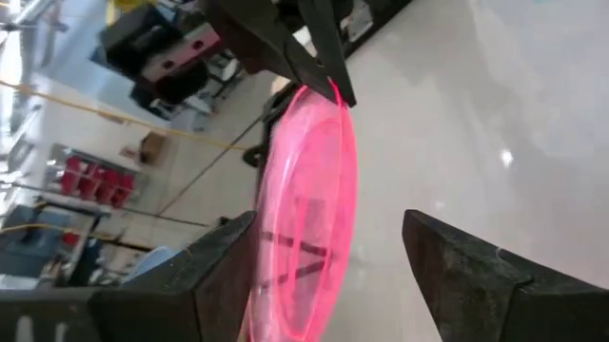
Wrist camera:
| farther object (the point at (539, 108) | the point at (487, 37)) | point at (487, 37) |
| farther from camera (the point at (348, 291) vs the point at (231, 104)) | point at (231, 104) |
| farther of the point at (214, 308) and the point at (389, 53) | point at (389, 53) |
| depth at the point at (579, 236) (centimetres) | 23.9 |
